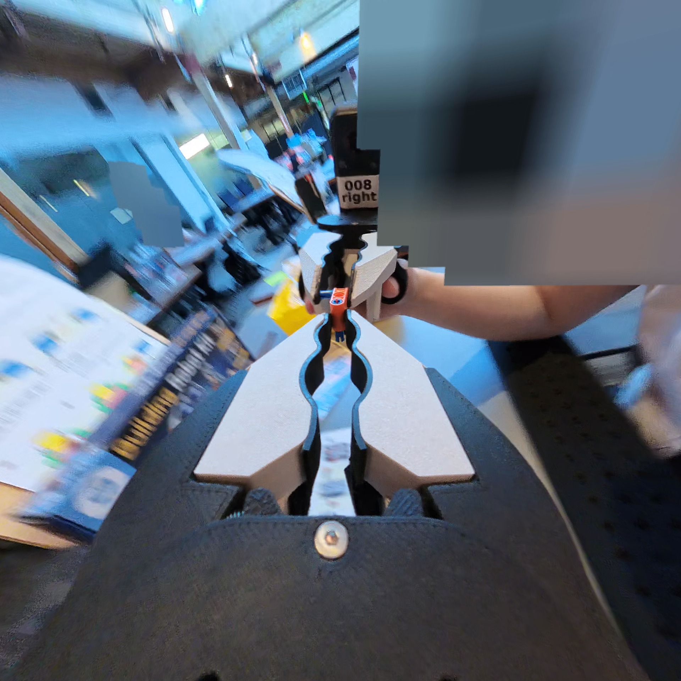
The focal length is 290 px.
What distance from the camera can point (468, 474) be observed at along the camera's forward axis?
0.210 feet

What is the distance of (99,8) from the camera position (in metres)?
3.520

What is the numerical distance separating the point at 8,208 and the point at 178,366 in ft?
10.535

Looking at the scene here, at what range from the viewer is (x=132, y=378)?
1.528 feet

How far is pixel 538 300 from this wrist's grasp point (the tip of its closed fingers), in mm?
344

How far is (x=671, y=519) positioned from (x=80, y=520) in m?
0.515

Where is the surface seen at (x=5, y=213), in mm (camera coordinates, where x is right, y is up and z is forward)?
(-2666, 1011, 2272)

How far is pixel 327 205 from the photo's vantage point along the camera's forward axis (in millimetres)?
1233

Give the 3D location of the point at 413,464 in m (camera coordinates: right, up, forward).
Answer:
(0.017, -0.029, 0.066)

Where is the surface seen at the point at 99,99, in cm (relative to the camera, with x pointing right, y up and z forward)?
(-392.3, 392.9, 465.8)

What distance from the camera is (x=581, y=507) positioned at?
26.6 centimetres

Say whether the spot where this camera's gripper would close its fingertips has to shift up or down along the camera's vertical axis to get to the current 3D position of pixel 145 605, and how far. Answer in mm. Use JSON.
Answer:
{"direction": "down", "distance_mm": 54}

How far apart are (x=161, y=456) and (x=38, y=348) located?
493 millimetres

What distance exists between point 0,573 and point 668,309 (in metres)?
2.814

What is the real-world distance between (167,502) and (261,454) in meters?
0.020

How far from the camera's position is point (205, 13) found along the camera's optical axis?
4695 millimetres

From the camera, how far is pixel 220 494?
6.1cm

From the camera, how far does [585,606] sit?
0.046m

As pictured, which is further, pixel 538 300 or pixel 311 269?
pixel 538 300

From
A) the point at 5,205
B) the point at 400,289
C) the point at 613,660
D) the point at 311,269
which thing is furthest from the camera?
the point at 5,205

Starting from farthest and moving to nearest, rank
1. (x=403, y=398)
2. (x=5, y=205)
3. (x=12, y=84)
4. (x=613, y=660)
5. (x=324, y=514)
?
(x=12, y=84) > (x=5, y=205) > (x=324, y=514) > (x=403, y=398) > (x=613, y=660)

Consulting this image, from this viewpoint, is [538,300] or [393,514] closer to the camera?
[393,514]

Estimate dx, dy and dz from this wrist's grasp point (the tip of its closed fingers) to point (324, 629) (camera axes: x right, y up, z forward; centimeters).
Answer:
(-0.2, -5.5, -11.2)

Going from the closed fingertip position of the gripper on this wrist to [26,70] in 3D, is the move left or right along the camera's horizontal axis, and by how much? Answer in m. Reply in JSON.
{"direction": "left", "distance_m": 4.107}

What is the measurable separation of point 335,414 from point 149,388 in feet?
0.913

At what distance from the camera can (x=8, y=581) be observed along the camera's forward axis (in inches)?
57.98

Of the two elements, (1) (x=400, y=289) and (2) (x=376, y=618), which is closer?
(2) (x=376, y=618)
